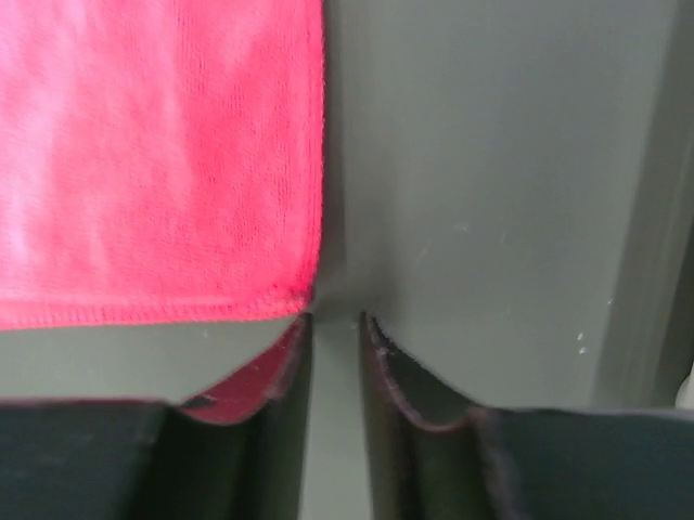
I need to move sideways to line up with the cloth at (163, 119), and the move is 6 centimeters to the left.
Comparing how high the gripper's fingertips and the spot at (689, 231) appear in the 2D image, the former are lower.
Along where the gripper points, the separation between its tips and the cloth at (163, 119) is 5 centimeters.
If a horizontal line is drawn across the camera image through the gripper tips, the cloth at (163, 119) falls above it.
